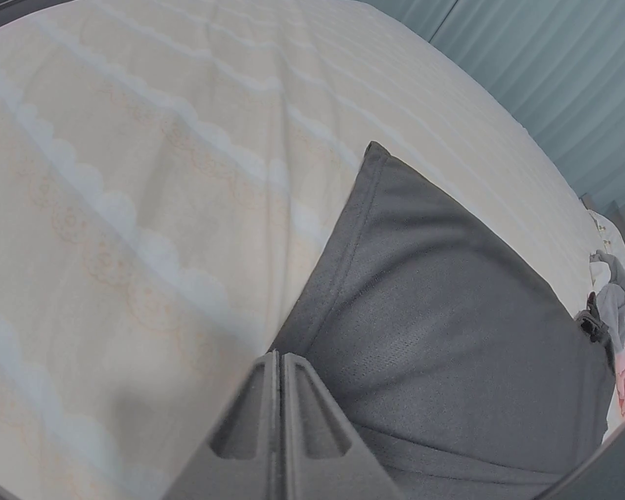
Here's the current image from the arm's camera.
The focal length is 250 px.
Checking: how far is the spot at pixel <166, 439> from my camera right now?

2.9 inches

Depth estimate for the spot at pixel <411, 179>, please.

7.8 inches

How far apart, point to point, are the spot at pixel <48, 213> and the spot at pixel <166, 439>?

4.4 inches

